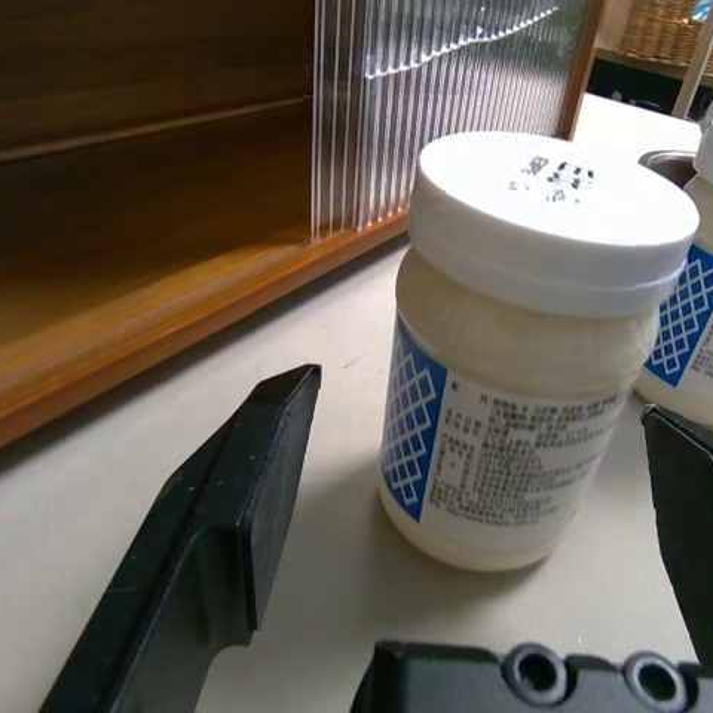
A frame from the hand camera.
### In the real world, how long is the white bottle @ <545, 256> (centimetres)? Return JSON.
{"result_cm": 10.5}

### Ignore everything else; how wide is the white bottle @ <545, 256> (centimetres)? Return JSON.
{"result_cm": 5.2}

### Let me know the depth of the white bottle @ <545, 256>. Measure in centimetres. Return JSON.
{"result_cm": 10.1}

